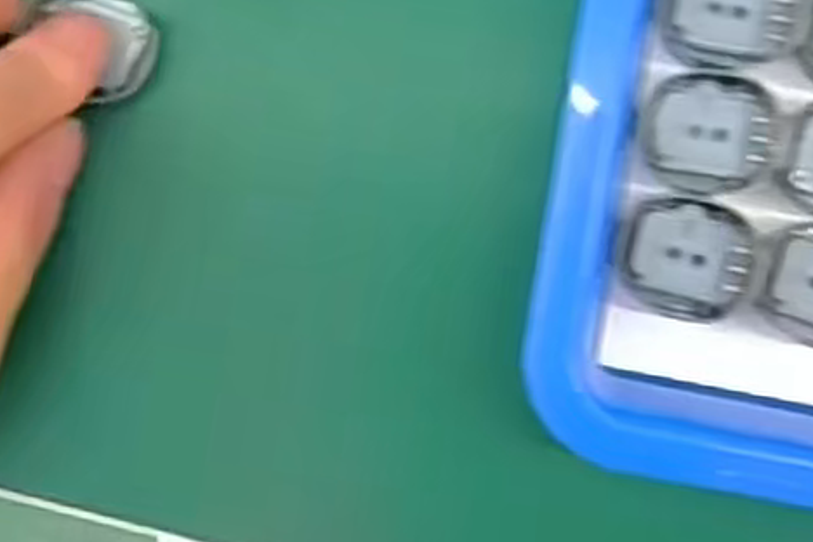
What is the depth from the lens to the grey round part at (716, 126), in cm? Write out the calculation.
Edges: (642, 130), (774, 130)
Physical size across the line of sight: about 2.7 cm
Size in the image = 774 - 642 = 132 px
Focal length: about 1240 px
Depth = focal length * physical size / size in the image = 1240 * 2.7 / 132 = 25.4 cm
